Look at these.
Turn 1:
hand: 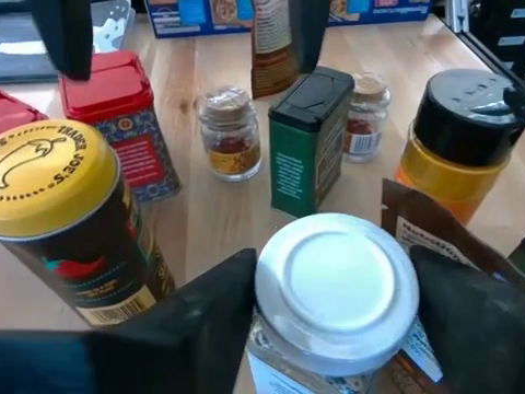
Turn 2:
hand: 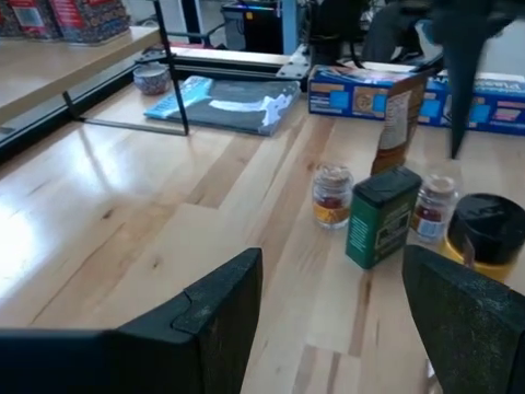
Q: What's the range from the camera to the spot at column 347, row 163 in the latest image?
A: 45.0 cm.
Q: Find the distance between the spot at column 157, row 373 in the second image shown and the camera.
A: I'd estimate 4.7 cm.
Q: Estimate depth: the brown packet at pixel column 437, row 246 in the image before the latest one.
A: The brown packet at pixel column 437, row 246 in the image before the latest one sits about 10.0 cm away.
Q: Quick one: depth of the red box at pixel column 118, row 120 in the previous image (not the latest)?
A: It's 20.7 cm away.
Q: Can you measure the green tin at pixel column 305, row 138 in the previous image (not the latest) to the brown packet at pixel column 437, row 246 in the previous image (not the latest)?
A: Roughly 10.4 cm.
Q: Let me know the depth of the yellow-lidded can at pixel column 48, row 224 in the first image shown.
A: It's 12.1 cm away.
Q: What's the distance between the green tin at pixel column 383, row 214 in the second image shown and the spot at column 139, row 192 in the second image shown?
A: approx 28.9 cm
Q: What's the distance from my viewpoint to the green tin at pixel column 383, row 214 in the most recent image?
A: 27.7 cm or so.
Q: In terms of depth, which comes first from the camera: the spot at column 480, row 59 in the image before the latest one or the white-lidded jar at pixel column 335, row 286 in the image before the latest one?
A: Closer: the white-lidded jar at pixel column 335, row 286 in the image before the latest one
